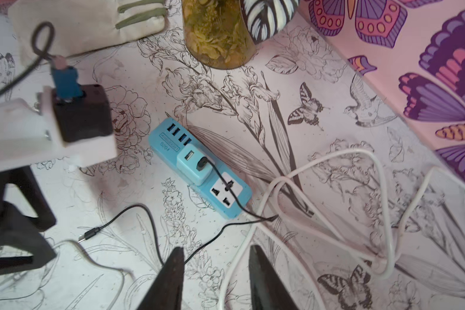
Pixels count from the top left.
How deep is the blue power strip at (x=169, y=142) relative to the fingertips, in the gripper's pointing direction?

7.4 in from the fingertips.

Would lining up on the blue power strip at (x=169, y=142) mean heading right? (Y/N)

N

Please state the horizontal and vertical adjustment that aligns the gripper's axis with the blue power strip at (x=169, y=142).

Move the gripper 2.7 in to the left and 1.3 in down.

